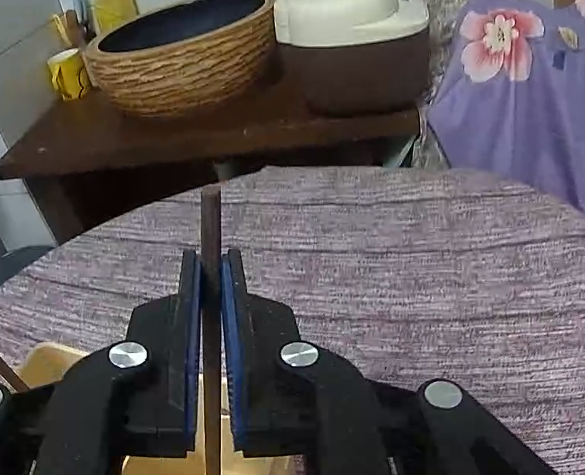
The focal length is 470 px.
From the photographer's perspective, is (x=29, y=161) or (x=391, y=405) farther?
(x=29, y=161)

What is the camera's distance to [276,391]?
8.2 cm

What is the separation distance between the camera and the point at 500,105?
619 millimetres

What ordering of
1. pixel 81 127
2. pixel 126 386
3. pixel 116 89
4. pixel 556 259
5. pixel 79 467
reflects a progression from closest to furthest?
pixel 79 467 → pixel 126 386 → pixel 556 259 → pixel 116 89 → pixel 81 127

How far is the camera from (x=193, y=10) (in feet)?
2.983

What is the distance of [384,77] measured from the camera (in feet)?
2.046

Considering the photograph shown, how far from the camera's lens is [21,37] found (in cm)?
84.3

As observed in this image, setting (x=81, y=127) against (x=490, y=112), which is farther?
(x=81, y=127)

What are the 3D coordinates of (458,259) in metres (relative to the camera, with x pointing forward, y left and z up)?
(0.430, -0.160, -0.026)

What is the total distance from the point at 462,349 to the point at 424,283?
81 millimetres

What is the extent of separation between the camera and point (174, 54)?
0.657m

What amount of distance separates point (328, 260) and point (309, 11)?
34.0 centimetres

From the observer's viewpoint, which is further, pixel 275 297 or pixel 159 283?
pixel 159 283

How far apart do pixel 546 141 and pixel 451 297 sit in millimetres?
381

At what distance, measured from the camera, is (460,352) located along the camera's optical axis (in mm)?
358

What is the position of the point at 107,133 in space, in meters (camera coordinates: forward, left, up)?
(0.789, 0.337, 0.186)

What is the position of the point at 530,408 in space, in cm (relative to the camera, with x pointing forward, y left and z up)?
(30.6, -18.3, -13.6)

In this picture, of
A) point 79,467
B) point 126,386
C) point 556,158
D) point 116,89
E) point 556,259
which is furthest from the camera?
point 116,89

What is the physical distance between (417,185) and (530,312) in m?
0.207

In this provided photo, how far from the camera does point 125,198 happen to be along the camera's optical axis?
104.6 cm

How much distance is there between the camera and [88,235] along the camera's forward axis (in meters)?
0.553

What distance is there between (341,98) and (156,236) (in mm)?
332

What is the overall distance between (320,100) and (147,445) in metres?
0.651
